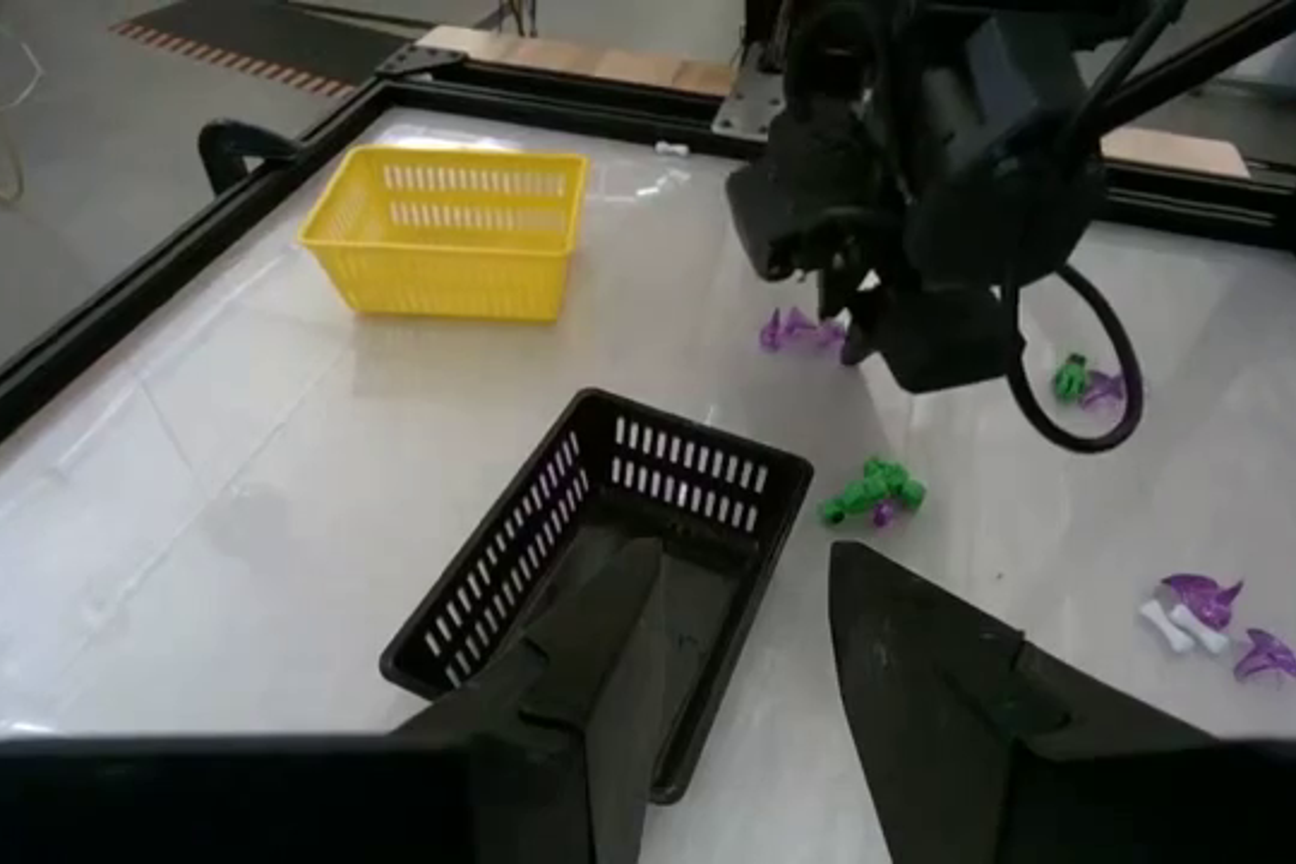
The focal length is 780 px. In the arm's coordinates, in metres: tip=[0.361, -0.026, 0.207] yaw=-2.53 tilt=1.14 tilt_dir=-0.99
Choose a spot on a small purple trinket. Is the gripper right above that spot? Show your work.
Small purple trinket: pixel (1273, 656)
Where the gripper would land: below the picture
Gap right in the picture ≈ 0.261 m
Gap up in the picture ≈ 0.106 m
Picture right, in the arm's axes = (cos(yaw), sin(yaw)) = (cos(-2.53), sin(-2.53)) = (-0.819, -0.574)
Picture up, in the arm's axes = (-sin(yaw), cos(yaw)) = (0.574, -0.819)
Move = gap right * picture right + gap up * picture up = 0.261 * (-0.819, -0.574) + 0.106 * (0.574, -0.819) = (-0.153, -0.237) m
Target = tip + move = (0.361, -0.026) + (-0.153, -0.237) = (0.208, -0.263) m
Length of the move = sqrt((-0.153)^2 + (-0.237)^2) = 0.282 m
Lined up (within 0.02 m)? 0.282 >= 0.02, so no
